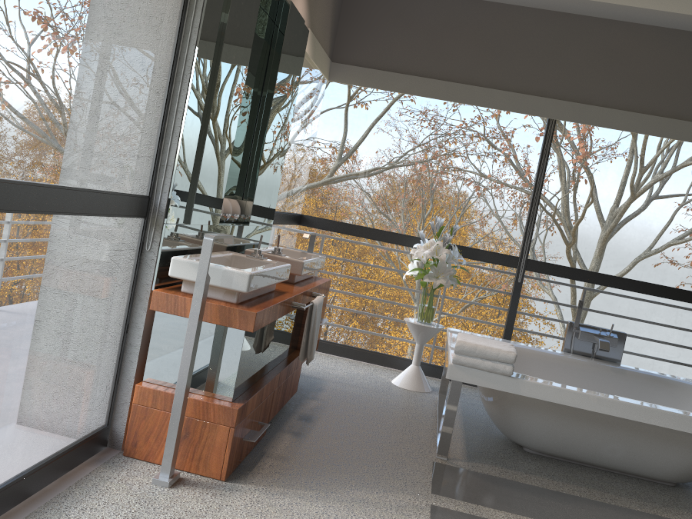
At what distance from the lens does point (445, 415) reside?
3581 millimetres

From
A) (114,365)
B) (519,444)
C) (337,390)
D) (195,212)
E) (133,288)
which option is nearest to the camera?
(133,288)

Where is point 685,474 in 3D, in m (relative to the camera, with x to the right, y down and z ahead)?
(1.86, 1.18, 3.76)

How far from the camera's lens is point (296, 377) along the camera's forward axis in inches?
158

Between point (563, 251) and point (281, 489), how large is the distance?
190 inches

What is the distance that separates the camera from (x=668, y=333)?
6715 millimetres

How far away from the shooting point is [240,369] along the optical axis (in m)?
2.88

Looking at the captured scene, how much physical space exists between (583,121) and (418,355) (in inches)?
86.3

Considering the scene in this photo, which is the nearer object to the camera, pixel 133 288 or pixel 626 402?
pixel 133 288

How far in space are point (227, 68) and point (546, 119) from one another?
17.4 meters

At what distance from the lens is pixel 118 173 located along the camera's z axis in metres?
5.33

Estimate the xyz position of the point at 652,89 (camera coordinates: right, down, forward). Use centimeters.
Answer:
(232, -129, 513)

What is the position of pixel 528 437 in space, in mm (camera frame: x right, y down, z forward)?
(1033, 1004, 3882)

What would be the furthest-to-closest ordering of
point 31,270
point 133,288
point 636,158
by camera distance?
point 31,270, point 636,158, point 133,288

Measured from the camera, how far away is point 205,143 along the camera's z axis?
120 inches

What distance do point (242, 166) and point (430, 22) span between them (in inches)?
89.9

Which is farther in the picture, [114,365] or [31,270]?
[31,270]

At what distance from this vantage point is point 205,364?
113 inches

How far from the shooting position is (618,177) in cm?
687

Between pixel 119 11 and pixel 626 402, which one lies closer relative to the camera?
pixel 626 402

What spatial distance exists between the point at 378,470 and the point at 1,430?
3029mm

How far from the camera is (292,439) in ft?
11.3

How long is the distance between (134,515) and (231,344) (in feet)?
2.45
